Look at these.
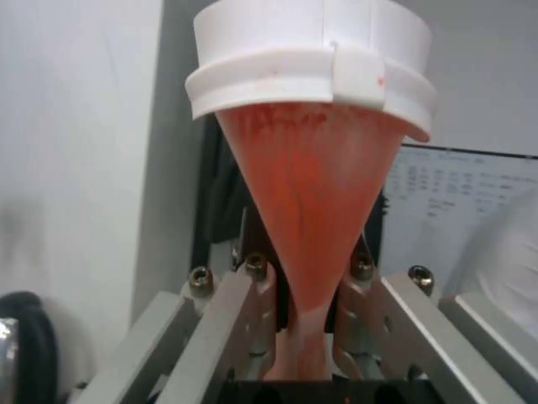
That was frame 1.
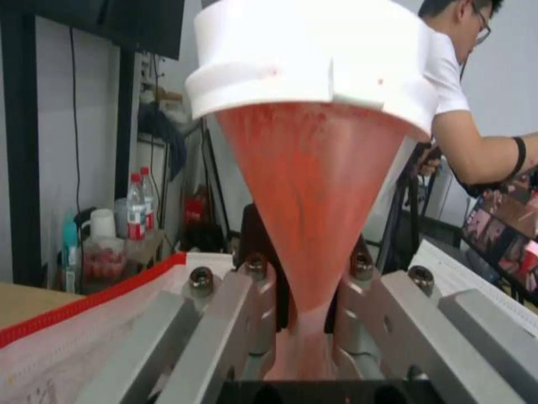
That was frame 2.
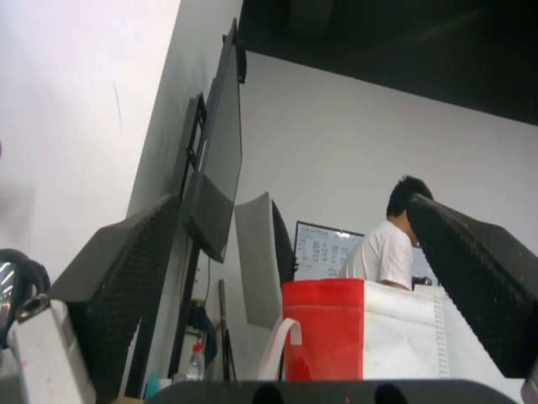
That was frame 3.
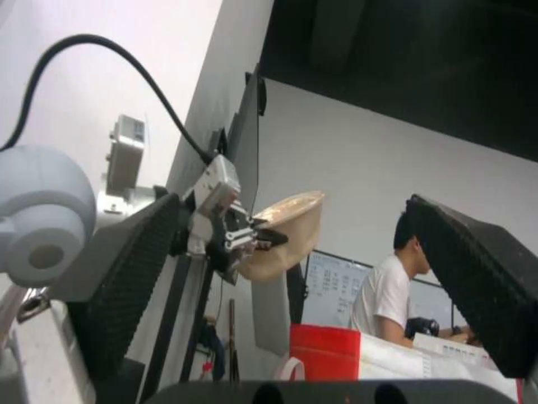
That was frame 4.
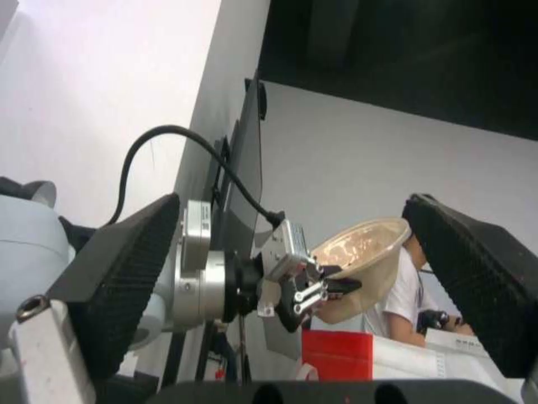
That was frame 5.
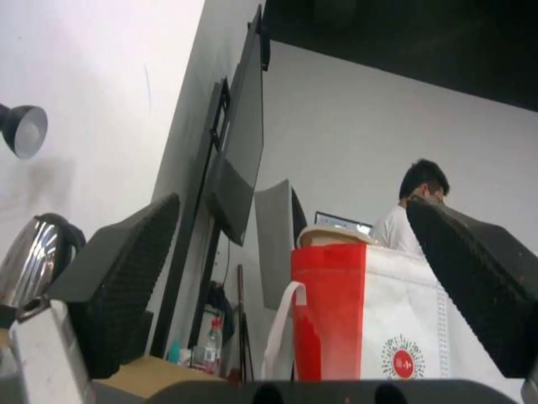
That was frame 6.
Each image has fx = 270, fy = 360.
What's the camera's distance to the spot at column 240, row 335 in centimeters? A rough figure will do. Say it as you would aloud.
two hundred sixty-three centimetres
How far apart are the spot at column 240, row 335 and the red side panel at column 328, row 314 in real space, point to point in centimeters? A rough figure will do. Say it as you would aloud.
two hundred forty-seven centimetres
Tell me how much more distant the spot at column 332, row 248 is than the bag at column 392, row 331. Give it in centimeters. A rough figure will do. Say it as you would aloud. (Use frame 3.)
two hundred forty centimetres
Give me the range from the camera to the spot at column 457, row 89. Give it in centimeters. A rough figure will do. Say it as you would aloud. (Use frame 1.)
two hundred twenty-eight centimetres
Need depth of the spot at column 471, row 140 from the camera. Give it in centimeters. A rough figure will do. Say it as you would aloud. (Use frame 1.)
two hundred twenty-four centimetres
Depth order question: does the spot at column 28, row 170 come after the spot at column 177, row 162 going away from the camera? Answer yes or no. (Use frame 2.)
no
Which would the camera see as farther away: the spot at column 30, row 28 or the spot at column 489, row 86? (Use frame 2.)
the spot at column 489, row 86
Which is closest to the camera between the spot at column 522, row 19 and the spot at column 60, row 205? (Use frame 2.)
the spot at column 60, row 205
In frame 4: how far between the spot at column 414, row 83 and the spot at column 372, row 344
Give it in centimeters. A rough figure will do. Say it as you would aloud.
three hundred seventy-six centimetres
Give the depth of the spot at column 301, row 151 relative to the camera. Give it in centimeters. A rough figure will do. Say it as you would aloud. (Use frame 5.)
three hundred thirty-eight centimetres
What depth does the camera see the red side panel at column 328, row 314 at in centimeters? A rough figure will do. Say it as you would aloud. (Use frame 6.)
thirty-five centimetres
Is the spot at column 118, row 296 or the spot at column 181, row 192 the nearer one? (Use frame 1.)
the spot at column 118, row 296
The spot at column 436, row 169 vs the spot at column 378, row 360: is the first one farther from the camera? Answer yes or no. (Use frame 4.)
yes
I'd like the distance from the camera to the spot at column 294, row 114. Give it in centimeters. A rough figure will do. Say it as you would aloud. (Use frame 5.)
three hundred fifty-two centimetres
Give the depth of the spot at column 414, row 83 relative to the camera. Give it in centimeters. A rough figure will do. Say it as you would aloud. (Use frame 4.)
three hundred forty-eight centimetres
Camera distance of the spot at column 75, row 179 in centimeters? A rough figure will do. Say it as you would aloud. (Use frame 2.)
ninety centimetres
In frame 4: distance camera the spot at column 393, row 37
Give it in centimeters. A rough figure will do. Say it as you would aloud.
three hundred twenty-six centimetres
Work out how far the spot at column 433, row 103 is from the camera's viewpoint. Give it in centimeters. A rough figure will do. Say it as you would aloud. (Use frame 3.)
three hundred forty-eight centimetres
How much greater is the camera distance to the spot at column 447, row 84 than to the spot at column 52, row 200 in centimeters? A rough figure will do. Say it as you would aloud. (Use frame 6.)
two hundred forty-one centimetres
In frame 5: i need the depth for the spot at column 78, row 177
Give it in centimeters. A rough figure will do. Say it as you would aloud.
one hundred two centimetres
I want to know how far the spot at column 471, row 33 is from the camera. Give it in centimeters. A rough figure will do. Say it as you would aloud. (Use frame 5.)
three hundred eighteen centimetres
